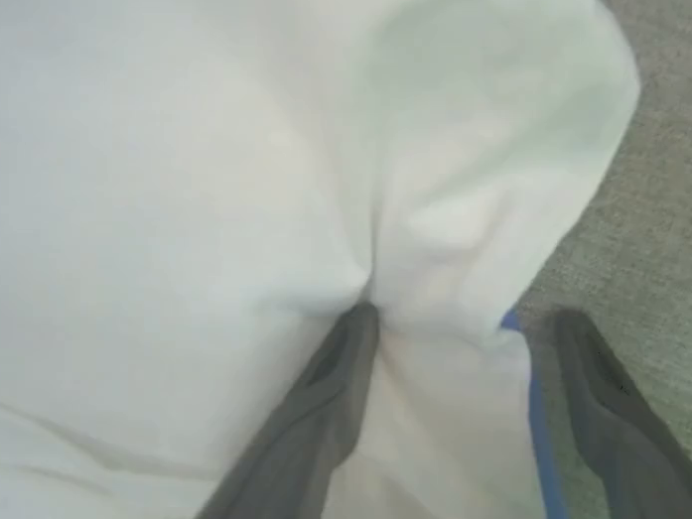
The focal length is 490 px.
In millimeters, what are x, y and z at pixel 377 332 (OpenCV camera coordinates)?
(7, 15, 101)

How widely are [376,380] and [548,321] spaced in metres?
0.036

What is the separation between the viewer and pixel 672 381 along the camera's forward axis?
7.7cm

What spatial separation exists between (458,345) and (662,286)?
0.039 m

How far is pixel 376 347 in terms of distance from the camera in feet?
0.331

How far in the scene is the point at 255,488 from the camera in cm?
6.9

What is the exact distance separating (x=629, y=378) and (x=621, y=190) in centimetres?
3.2

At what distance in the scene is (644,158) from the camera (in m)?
0.075

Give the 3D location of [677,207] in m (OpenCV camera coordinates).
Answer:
(0.055, -0.009, 0.073)

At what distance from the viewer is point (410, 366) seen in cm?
9.7

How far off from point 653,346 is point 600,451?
2.1cm

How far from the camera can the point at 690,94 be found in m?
0.071

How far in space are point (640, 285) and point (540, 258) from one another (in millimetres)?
18

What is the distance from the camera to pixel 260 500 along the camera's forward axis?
0.222 ft

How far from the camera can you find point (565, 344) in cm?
8.2

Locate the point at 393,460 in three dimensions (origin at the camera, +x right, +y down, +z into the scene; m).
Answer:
(0.010, 0.040, 0.097)

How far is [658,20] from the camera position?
0.072 metres

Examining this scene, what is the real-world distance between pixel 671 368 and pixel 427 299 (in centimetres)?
4.6
